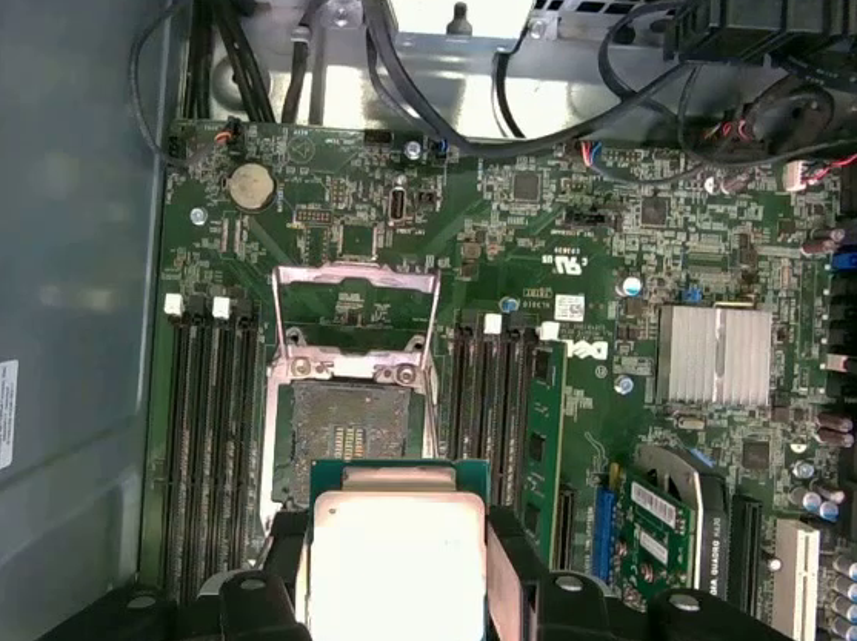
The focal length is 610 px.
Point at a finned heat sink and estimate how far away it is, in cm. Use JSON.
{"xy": [710, 351], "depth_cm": 26.0}
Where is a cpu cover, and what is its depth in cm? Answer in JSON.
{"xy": [356, 365], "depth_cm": 26.7}
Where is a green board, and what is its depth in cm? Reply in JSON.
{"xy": [596, 220], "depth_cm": 26.6}
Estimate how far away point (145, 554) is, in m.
0.270
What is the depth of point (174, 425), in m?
0.270
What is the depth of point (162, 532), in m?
0.269
